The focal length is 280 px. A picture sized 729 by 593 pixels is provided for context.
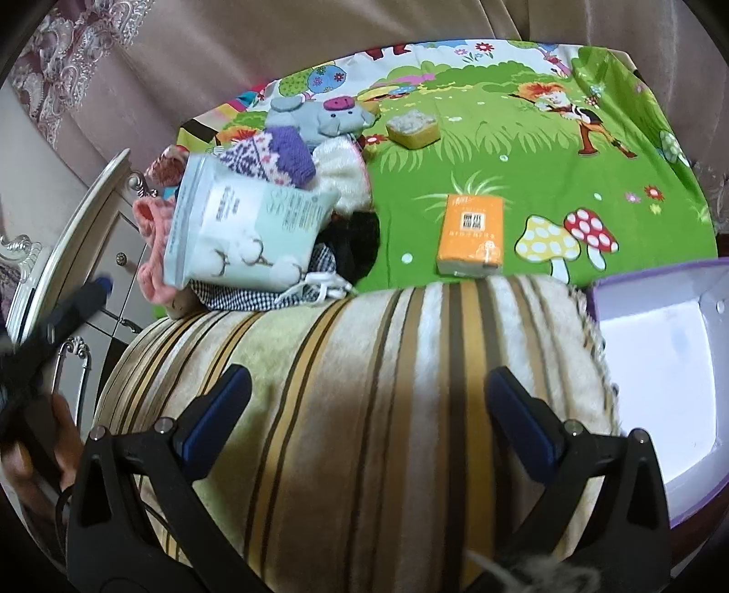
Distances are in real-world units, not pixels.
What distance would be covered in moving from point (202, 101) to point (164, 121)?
0.427 feet

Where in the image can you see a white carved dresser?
[68, 273]

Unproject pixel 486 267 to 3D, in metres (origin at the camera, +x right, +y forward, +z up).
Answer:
(0.090, 0.199, 0.012)

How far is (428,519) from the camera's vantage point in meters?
0.076

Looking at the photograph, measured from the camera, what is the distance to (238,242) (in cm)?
19.0

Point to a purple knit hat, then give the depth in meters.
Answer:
[274, 154], 0.214 meters

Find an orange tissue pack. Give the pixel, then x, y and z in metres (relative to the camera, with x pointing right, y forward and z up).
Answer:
(471, 239), at (0.081, 0.208, 0.035)

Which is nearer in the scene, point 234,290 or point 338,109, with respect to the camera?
point 234,290

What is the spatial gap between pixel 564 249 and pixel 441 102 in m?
0.338

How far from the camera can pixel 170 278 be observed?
19.3 centimetres

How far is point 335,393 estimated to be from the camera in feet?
0.413

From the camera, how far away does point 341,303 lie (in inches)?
7.55

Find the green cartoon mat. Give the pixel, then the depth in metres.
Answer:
(546, 151), 0.270 metres

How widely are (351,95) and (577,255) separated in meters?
0.551

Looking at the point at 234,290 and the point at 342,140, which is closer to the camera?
the point at 234,290

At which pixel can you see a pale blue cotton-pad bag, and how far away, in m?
[241, 232], 0.191 m

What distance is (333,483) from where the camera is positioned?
9.4cm

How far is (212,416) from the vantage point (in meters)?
0.076

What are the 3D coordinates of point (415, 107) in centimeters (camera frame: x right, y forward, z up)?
(8.1, 40.2, 29.6)

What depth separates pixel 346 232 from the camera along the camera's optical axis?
0.229 meters

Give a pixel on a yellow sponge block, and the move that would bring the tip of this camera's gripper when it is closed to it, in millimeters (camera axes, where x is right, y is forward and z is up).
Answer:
[413,127], offset (56, 183, 233)

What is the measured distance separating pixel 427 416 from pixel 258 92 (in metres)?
0.784
